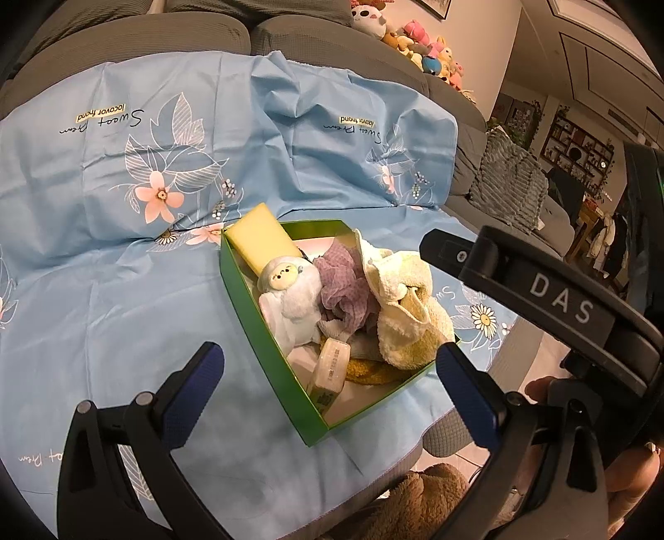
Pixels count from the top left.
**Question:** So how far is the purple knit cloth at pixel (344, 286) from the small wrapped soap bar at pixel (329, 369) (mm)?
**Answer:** 86 mm

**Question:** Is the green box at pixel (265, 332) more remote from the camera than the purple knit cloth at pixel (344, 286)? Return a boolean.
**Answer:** False

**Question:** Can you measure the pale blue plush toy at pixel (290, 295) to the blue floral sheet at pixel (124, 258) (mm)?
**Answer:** 315 mm

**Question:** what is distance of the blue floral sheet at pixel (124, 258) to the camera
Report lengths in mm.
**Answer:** 317 mm

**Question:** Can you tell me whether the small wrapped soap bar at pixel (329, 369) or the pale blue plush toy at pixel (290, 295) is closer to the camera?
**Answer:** The small wrapped soap bar

